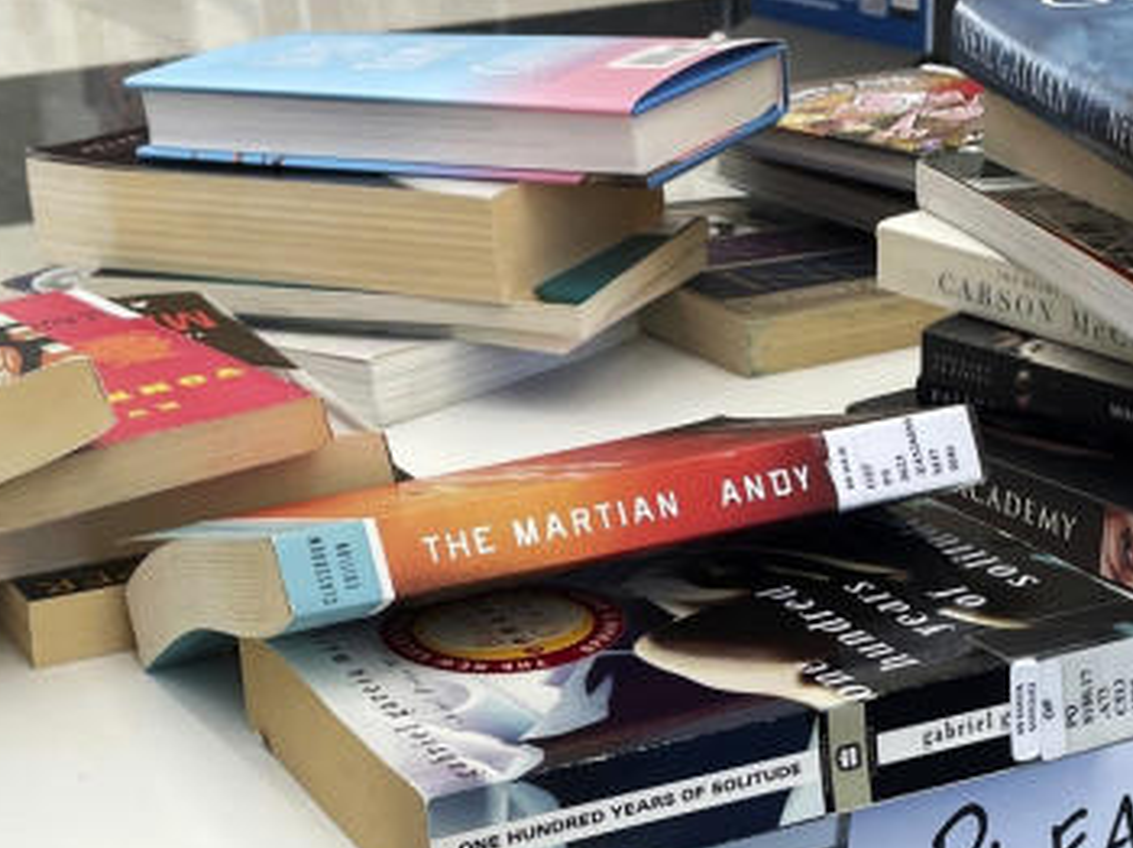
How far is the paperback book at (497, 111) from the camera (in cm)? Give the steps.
Opposite edges: (137, 103), (786, 111)
Real span ≈ 27.3 cm
Span in pixels = √((786 − 137)² + (111 − 103)²) = 649 px
Focal length ≈ 2200 px
Depth = focal length × real span ÷ span in pixels = 2200 × 27.3 ÷ 649 = 92.5 cm
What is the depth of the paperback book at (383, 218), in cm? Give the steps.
Opposite edges: (24, 174), (642, 234)
Real span ≈ 26.6 cm
Span in pixels = √((642 − 24)² + (234 − 174)²) = 621 px
Depth = focal length × real span ÷ span in pixels = 2200 × 26.6 ÷ 621 = 94.2 cm
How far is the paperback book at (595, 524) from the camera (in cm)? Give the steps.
Opposite edges: (125, 610), (971, 417)
Real span ≈ 24.3 cm
Span in pixels = √((971 − 125)² + (610 − 417)²) = 868 px
Depth = focal length × real span ÷ span in pixels = 2200 × 24.3 ÷ 868 = 61.6 cm
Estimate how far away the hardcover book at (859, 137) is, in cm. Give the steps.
Opposite edges: (738, 153), (980, 116)
Real span ≈ 12.3 cm
Span in pixels = √((980 − 738)² + (153 − 116)²) = 245 px
Depth = focal length × real span ÷ span in pixels = 2200 × 12.3 ÷ 245 = 110.4 cm
